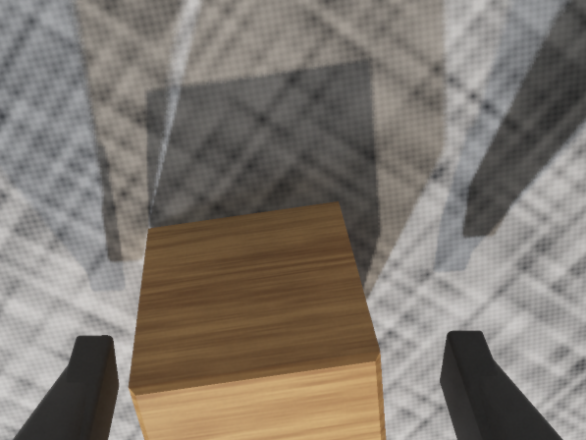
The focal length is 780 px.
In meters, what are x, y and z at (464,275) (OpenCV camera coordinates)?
(0.036, 0.012, 0.162)

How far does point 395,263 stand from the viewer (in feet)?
0.522

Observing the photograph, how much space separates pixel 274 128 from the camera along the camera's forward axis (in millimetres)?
141

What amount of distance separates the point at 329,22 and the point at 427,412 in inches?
3.83

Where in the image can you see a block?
[256,341]

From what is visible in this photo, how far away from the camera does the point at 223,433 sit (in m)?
0.117

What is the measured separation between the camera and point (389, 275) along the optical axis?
0.526ft

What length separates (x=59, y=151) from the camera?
13.9 cm

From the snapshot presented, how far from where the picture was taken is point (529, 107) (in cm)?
14.3

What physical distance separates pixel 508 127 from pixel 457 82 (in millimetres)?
14

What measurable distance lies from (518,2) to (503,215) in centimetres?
4.3

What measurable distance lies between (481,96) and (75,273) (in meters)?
0.085

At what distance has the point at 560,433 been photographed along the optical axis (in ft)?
0.625

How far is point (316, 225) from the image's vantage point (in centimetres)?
14.2

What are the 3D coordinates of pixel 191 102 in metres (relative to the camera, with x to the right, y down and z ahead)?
(-0.018, -0.021, 0.137)
